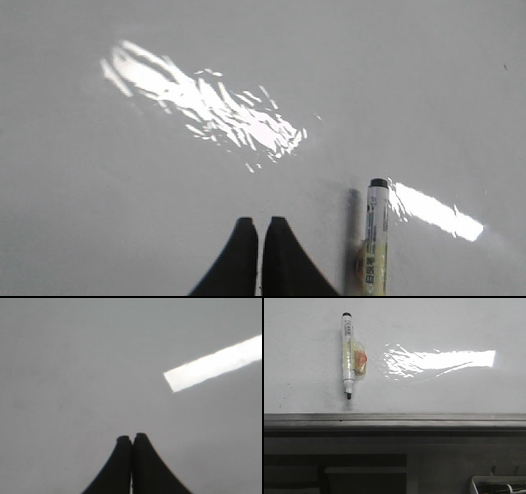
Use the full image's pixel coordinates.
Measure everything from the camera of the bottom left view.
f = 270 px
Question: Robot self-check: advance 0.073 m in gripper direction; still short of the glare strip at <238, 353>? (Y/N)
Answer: Y

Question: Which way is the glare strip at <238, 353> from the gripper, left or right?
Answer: right

